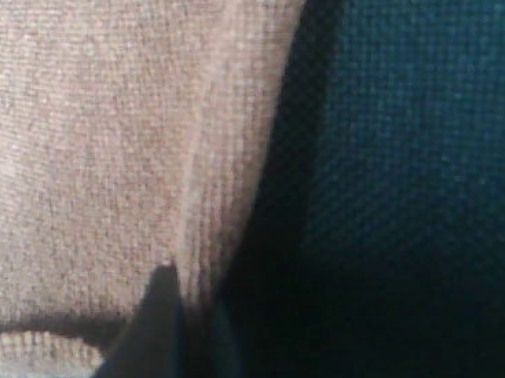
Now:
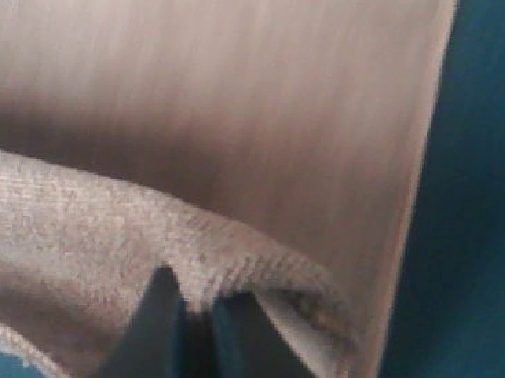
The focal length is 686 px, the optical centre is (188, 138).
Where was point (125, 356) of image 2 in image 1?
on the gripper
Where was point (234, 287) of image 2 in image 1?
on the gripper
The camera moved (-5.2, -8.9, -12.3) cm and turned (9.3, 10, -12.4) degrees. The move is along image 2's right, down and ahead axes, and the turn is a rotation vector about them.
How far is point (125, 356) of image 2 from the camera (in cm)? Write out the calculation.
Match in image 1: it moves with the camera, so can't triangulate
Depth ≈ 8.6 cm
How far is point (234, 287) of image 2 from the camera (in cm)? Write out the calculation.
Match in image 1: it moves with the camera, so can't triangulate
Depth ≈ 10.4 cm
